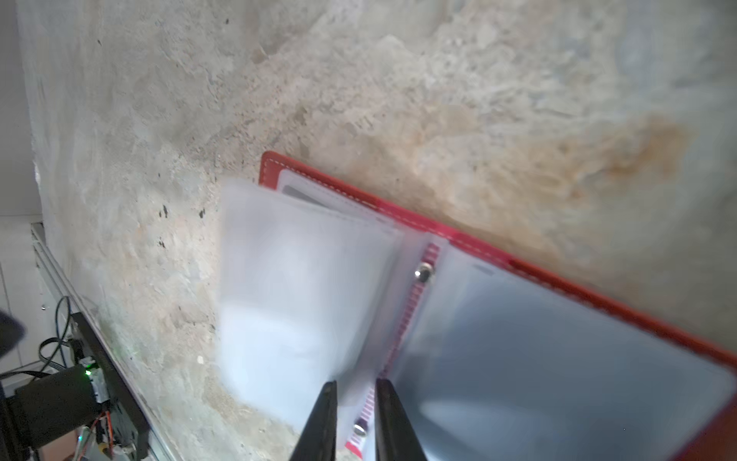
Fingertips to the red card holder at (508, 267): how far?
67mm
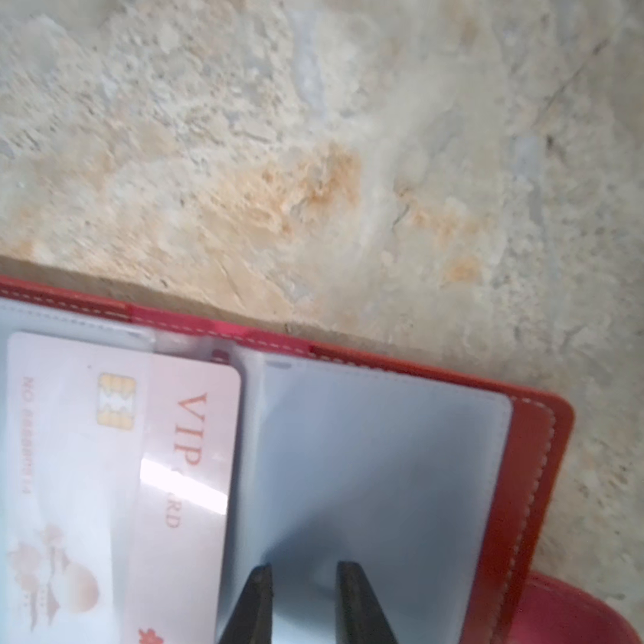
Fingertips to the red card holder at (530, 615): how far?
57mm
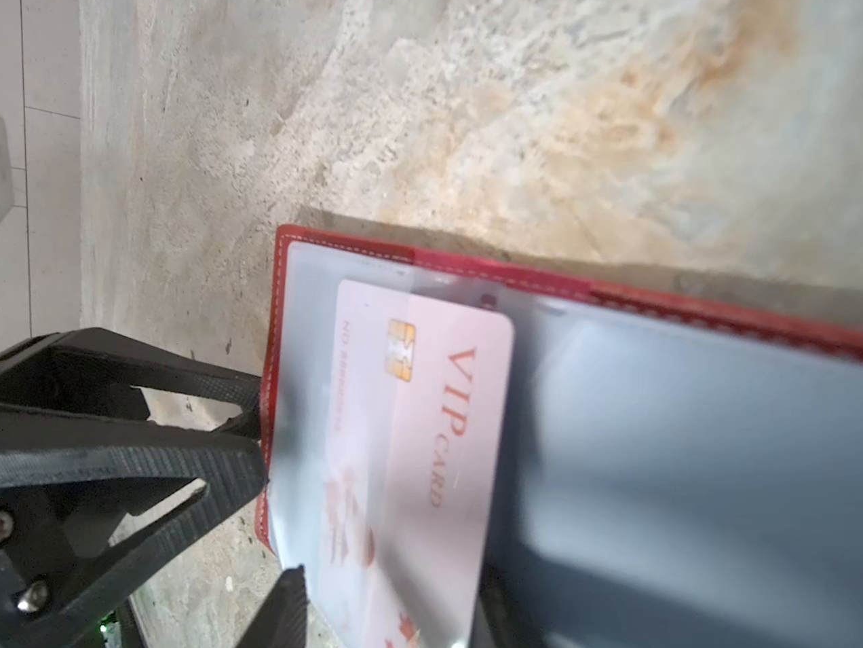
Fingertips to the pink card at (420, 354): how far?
47mm
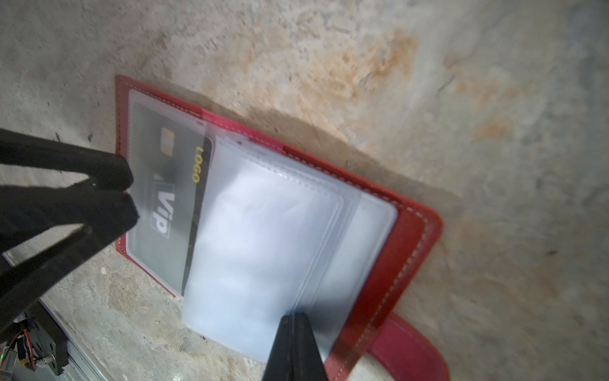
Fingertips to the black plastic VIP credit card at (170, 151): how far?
99mm
